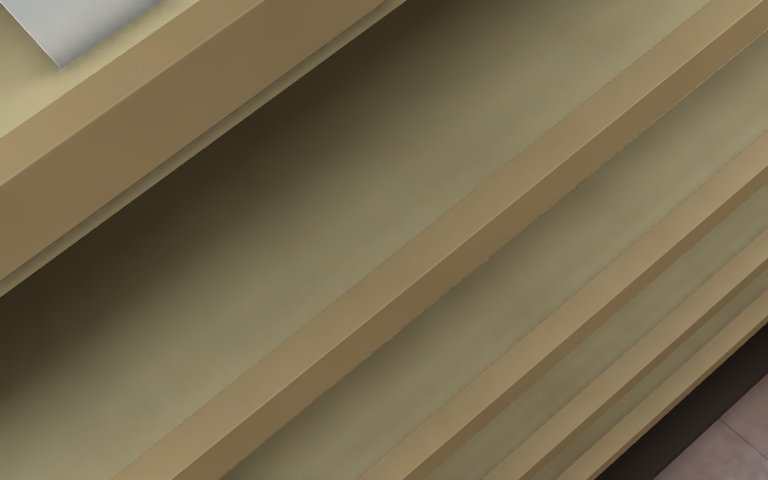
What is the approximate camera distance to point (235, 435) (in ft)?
2.773

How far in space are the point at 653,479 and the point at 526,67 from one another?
194.4cm

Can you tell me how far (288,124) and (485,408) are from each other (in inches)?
25.91

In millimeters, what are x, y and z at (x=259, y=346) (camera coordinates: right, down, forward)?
(-185, 159, 976)

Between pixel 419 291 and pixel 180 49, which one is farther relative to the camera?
pixel 419 291

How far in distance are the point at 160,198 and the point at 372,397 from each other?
1.965 ft

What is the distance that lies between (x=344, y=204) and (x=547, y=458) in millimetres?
954

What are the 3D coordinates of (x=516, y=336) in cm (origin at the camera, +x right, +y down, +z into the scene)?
(27.9, 20.3, 138.1)

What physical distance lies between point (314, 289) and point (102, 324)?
385mm

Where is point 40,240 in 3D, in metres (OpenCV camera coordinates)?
(-0.282, 0.000, 0.539)

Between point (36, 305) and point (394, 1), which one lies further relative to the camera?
point (36, 305)

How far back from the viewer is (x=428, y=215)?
1.017 meters

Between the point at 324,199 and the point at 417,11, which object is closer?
the point at 324,199

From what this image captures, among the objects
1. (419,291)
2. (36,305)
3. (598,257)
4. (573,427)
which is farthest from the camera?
(573,427)

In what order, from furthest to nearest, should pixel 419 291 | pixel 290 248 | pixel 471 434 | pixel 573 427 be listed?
pixel 573 427
pixel 471 434
pixel 290 248
pixel 419 291

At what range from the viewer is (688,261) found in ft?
6.108

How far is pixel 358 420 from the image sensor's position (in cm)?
138.5

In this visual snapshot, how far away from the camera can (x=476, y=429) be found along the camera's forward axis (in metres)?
1.282

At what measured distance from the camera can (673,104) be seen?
0.994 meters

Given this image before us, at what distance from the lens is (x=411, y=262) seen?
2.938ft

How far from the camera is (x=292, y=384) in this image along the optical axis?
2.795ft

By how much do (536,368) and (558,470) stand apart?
3.191 feet

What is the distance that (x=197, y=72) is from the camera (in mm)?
532
